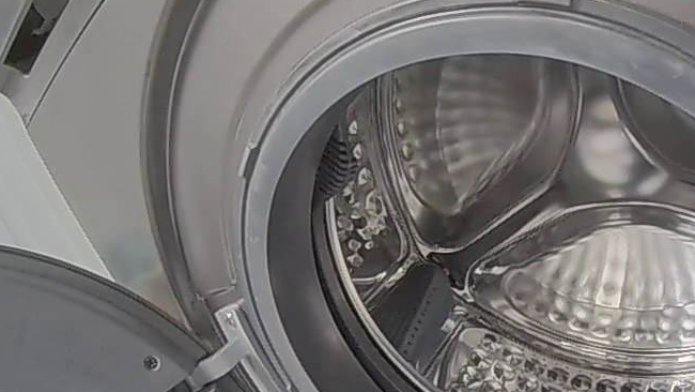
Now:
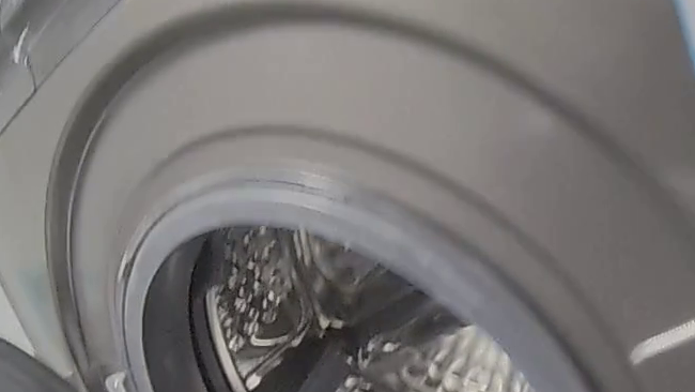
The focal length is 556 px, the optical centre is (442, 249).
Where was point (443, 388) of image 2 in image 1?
[559, 313]
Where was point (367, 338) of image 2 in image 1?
[471, 265]
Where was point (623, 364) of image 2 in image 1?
out of view
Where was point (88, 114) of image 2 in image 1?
out of view
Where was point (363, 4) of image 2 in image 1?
out of view
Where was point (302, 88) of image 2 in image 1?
out of view
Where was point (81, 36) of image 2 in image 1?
out of view
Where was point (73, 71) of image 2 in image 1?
out of view
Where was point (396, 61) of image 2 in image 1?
out of view
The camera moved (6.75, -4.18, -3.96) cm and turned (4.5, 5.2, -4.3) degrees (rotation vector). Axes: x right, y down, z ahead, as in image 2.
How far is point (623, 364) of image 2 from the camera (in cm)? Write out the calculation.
In image 1: out of view, so can't triangulate
Depth by eye ≈ 20.2 cm
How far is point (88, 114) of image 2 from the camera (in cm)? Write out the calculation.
In image 1: out of view, so can't triangulate
Depth by eye ≈ 26.2 cm
